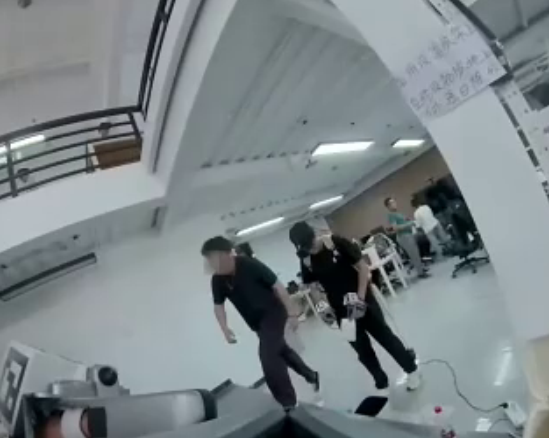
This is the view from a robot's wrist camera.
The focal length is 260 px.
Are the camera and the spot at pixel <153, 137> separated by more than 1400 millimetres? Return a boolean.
True

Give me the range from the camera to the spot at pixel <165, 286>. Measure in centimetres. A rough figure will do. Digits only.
364

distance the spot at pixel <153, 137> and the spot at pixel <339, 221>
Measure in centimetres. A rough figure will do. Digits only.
406

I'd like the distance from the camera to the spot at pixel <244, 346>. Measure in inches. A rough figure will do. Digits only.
147

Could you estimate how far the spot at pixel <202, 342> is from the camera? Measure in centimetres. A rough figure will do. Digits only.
350

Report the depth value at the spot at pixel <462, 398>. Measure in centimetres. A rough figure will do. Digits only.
136

